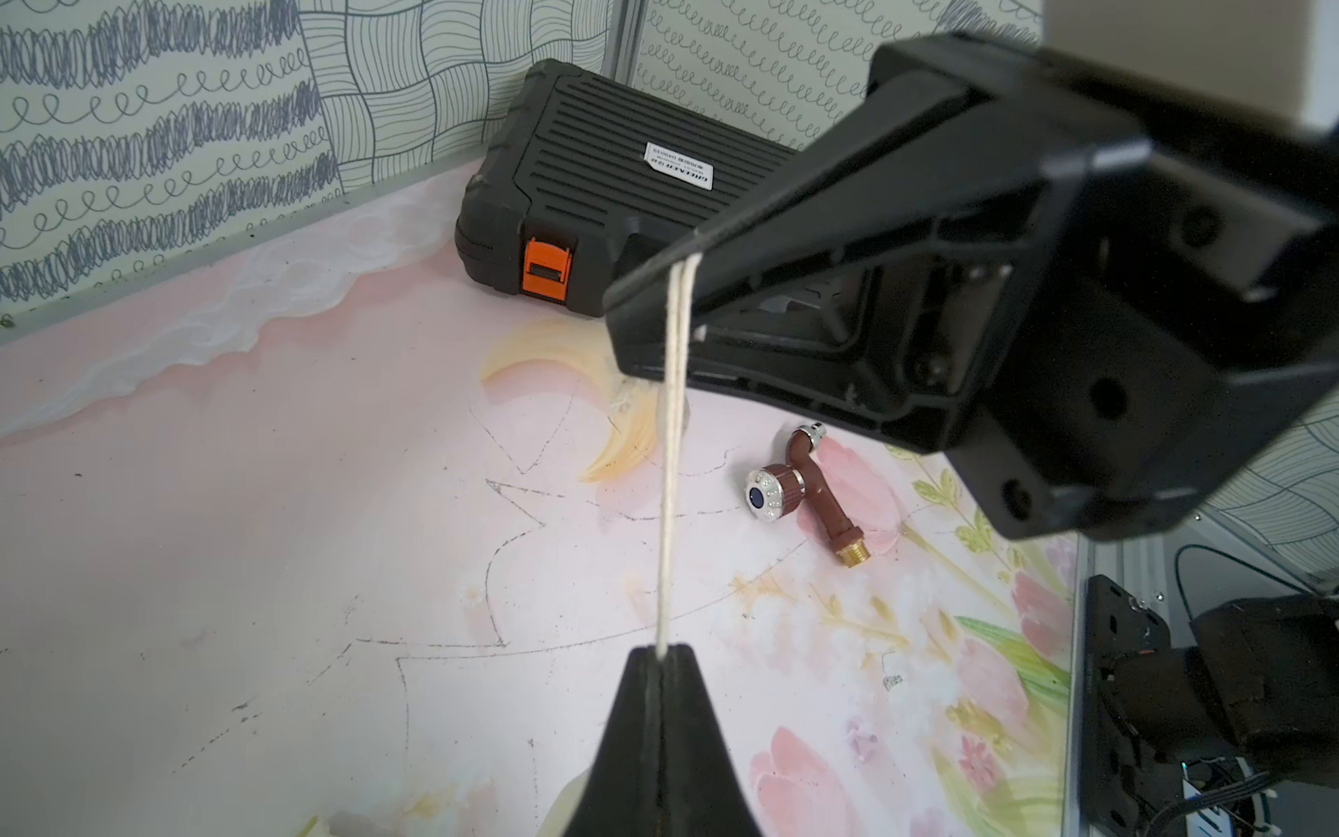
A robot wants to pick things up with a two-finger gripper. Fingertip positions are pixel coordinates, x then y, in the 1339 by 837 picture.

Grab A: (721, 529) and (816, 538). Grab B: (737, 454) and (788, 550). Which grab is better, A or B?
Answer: B

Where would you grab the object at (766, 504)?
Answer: [[741, 465], [793, 529]]

